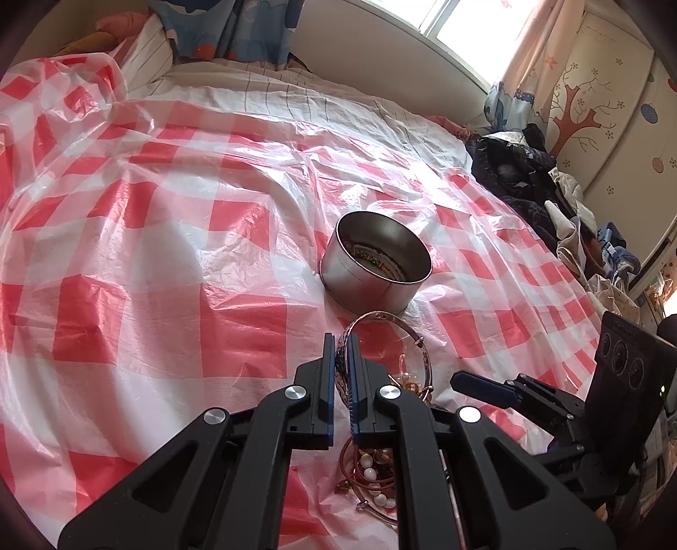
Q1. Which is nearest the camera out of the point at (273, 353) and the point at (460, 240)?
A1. The point at (273, 353), I think.

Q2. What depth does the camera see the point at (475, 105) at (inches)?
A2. Maybe 41 in.

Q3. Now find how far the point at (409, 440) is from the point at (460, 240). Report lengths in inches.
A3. roughly 15 in

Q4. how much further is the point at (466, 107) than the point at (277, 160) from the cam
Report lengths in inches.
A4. 29 in more distance.

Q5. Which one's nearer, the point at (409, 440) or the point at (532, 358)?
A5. The point at (409, 440).

